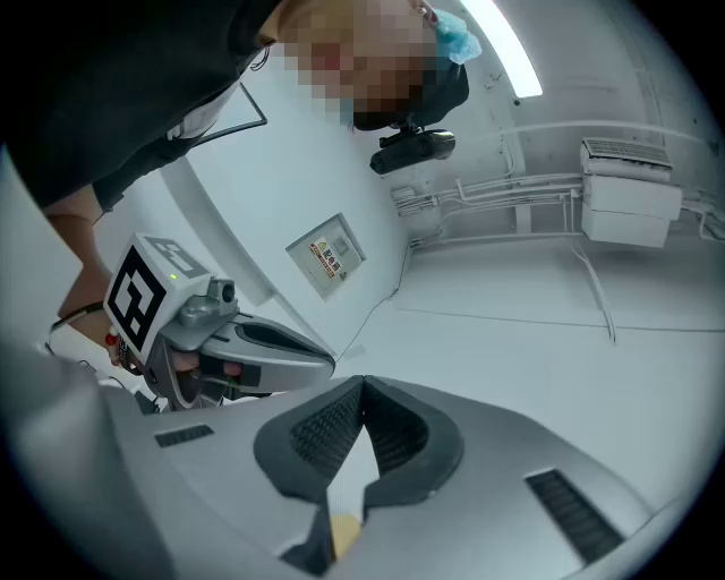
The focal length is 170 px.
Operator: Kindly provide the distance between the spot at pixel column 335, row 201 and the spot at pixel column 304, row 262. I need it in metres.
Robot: 0.569 metres.
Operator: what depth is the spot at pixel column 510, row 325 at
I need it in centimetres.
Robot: 90.7 centimetres.
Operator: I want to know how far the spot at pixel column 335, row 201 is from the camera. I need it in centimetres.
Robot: 126.5 centimetres.
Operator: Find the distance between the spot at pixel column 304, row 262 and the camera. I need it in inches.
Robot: 43.8 inches.
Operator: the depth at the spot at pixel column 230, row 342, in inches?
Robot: 4.1 inches.
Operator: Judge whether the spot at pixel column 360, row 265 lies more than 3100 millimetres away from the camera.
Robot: No.
